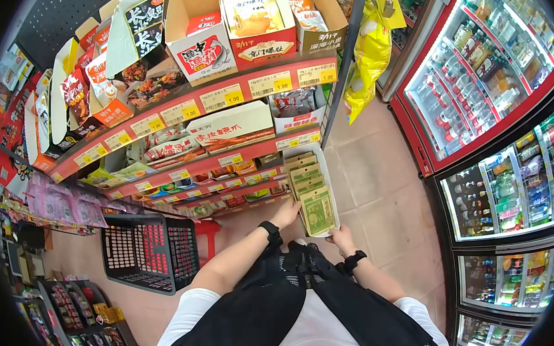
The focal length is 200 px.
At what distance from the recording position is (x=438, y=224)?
1.16 m

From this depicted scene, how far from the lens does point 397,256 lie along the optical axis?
1188mm

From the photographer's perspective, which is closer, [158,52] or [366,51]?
[158,52]

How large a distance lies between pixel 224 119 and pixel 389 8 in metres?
0.33

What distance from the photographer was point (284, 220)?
47.2 centimetres

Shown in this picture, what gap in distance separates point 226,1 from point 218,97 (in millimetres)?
160

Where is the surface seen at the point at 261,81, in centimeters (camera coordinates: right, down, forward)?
(-2.2, -12.7, 25.7)

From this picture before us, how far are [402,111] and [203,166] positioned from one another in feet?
5.14

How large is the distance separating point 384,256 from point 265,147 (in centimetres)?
128.0

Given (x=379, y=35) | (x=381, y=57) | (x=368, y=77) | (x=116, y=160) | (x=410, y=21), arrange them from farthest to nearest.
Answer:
1. (x=410, y=21)
2. (x=116, y=160)
3. (x=368, y=77)
4. (x=381, y=57)
5. (x=379, y=35)

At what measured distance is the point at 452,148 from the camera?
98.1 centimetres

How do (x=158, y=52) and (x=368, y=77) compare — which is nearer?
(x=158, y=52)

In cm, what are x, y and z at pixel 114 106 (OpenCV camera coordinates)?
(-24.3, -9.2, 20.8)

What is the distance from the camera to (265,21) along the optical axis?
0.23 meters

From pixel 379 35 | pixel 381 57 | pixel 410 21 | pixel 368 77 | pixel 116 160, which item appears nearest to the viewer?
pixel 379 35

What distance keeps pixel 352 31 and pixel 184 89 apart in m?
0.25

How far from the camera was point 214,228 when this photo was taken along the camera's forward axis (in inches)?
50.55

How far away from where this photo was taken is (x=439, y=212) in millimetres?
1135

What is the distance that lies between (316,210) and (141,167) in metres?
0.49

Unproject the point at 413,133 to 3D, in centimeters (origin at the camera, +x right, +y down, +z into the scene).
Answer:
(108.4, -29.1, 128.4)

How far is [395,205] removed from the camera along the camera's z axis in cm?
130.8

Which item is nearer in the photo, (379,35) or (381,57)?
(379,35)

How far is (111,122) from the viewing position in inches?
9.32
